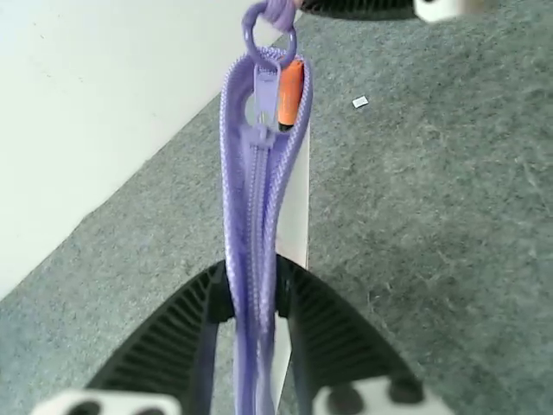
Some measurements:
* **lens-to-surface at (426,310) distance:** 26cm.
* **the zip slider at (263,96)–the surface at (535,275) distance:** 22cm.
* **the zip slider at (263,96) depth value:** 13cm.
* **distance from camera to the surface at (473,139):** 29cm.
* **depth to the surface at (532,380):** 23cm.
